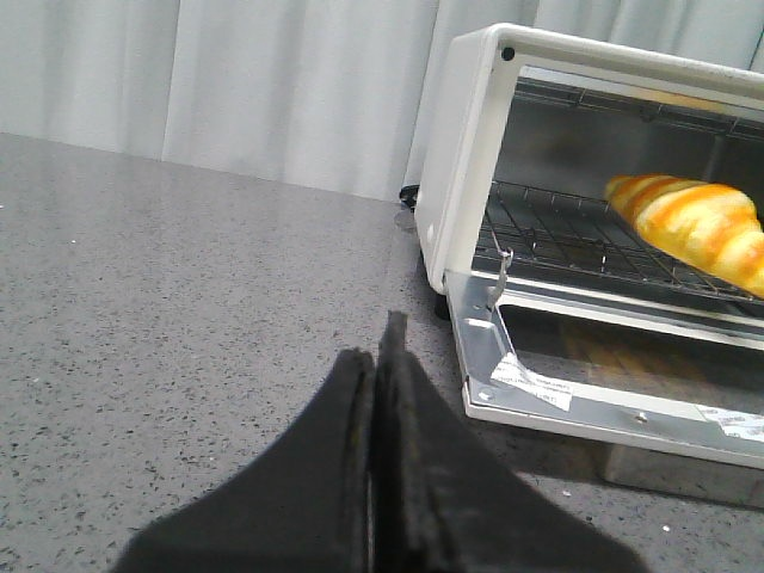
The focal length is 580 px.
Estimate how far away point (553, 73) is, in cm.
35.4
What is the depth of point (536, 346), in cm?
41.1
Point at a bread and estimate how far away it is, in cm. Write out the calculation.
Position in the image: (704, 223)
Edges: (677, 258), (711, 183)
Apparent size = sqrt((711 - 677)^2 + (258 - 183)^2) = 82 px
Real size: about 5.8 cm
Depth = focal length * real size / apparent size = 580 * 5.8 / 82 = 41.0 cm
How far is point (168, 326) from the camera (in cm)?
34.9
